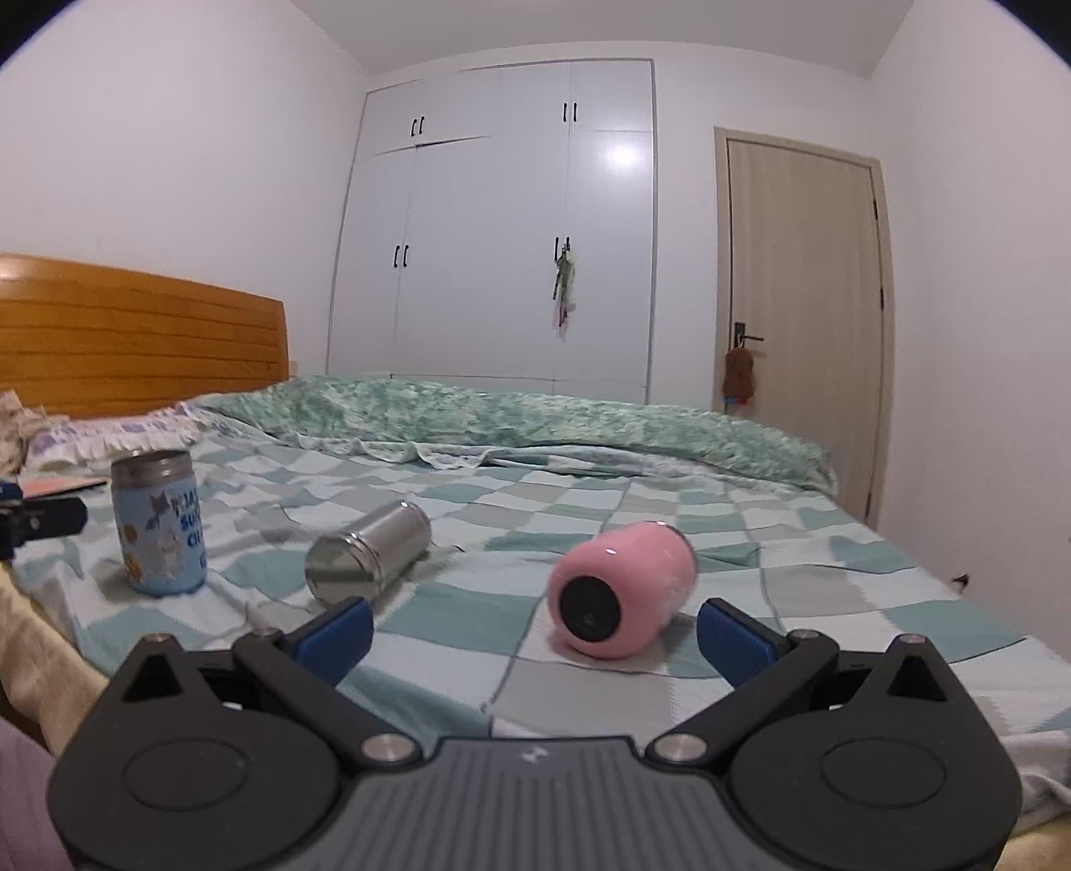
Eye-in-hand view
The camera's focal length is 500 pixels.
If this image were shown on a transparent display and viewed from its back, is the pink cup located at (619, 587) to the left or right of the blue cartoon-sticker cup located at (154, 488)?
Left.

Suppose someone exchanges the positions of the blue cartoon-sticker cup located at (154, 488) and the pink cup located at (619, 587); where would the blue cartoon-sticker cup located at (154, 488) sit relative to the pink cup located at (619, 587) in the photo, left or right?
Right.

